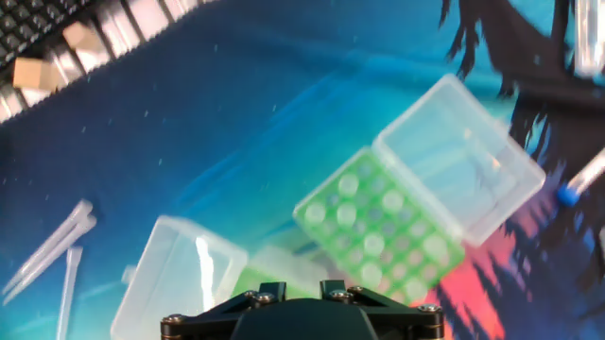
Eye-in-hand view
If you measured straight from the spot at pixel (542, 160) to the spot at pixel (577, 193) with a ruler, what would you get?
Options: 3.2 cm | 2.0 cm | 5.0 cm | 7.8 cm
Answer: 5.0 cm
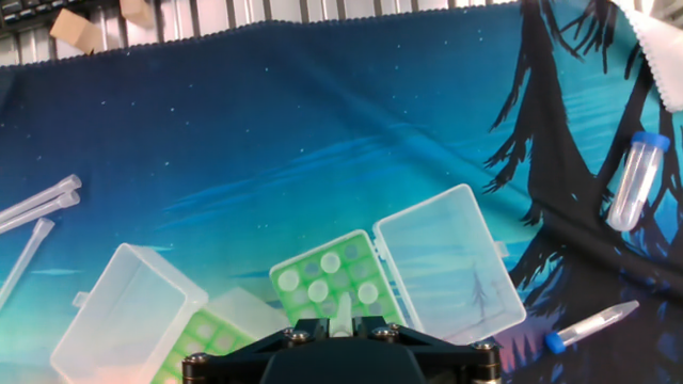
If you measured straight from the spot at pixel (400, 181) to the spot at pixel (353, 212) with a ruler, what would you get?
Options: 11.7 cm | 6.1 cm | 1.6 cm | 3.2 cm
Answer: 6.1 cm
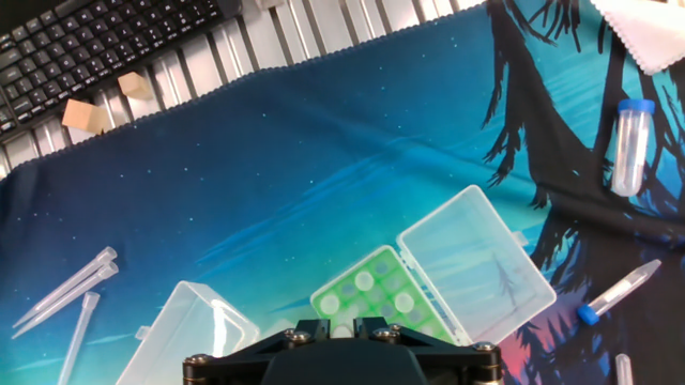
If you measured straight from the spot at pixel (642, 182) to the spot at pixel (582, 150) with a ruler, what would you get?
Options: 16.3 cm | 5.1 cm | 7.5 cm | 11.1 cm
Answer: 7.5 cm
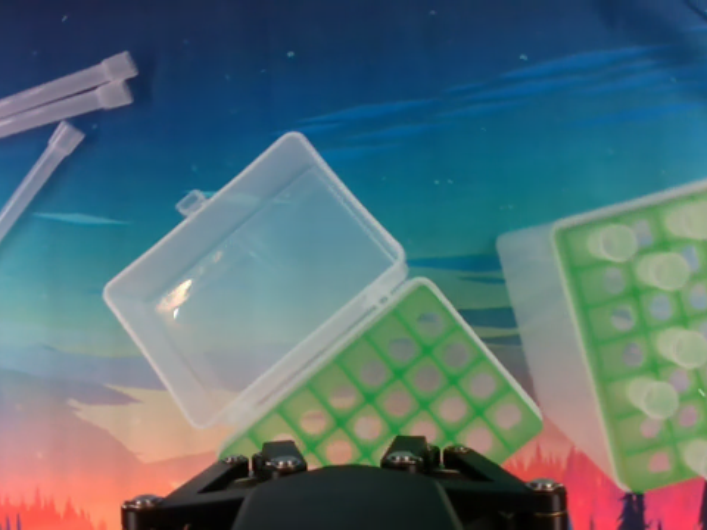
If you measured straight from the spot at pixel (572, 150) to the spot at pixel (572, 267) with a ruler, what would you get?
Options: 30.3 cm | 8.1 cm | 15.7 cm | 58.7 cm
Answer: 15.7 cm
